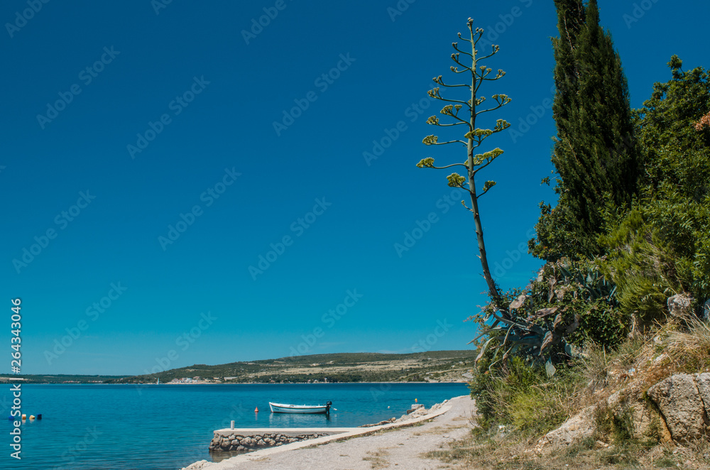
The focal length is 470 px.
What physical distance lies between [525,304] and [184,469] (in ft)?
47.8

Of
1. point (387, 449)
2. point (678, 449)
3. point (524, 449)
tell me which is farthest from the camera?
point (387, 449)

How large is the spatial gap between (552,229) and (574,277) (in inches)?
256

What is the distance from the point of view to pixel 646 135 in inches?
591

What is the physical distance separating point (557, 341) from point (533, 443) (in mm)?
2450

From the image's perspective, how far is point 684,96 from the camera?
17.0 m

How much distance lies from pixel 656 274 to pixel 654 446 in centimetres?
334

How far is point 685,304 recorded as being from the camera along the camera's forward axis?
7641 millimetres

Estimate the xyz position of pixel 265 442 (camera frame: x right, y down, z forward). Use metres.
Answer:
(-4.68, 10.83, 24.69)

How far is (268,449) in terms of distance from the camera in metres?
15.2

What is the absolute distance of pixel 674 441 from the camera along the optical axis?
6.17m

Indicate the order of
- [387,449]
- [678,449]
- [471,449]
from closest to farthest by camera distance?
[678,449], [471,449], [387,449]

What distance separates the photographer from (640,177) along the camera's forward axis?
38.6 feet

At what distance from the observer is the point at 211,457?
2422 cm

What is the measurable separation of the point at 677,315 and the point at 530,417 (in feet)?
10.0

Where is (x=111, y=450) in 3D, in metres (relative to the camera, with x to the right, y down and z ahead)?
(-14.24, 12.59, 27.66)

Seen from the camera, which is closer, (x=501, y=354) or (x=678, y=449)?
(x=678, y=449)

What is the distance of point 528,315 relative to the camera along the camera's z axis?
10.2m

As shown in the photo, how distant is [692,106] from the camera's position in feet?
54.7

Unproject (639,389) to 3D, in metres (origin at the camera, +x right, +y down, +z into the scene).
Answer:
(4.08, 2.22, 6.80)

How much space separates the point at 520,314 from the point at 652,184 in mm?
5173

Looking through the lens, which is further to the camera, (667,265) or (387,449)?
(387,449)

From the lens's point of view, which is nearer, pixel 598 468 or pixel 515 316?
pixel 598 468
